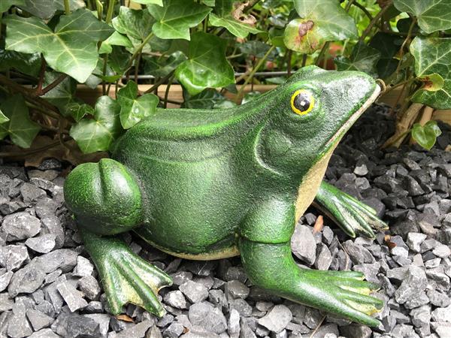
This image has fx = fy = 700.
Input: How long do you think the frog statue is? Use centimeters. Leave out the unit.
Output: 34.0
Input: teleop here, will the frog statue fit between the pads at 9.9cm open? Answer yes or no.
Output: No
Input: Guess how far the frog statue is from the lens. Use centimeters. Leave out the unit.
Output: 72.2
